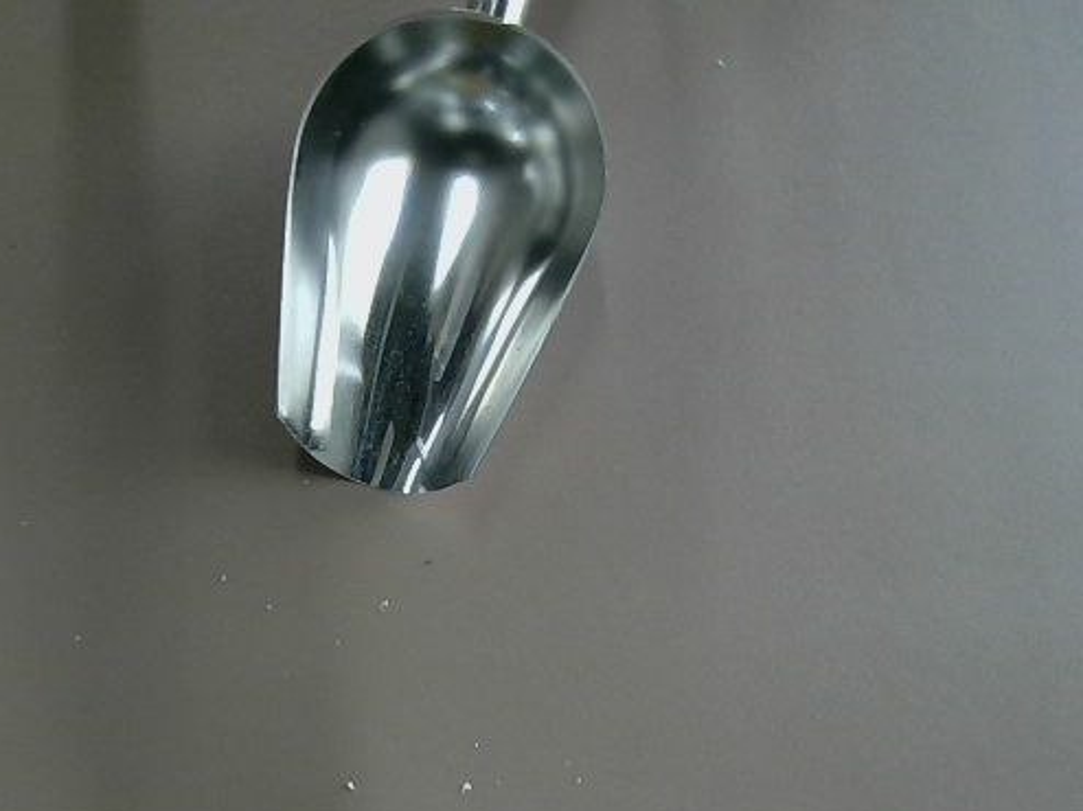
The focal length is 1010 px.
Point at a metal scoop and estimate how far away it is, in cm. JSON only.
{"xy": [432, 266], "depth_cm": 32.6}
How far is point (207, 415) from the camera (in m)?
0.350
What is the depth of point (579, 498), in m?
0.347
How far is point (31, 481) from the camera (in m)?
0.351
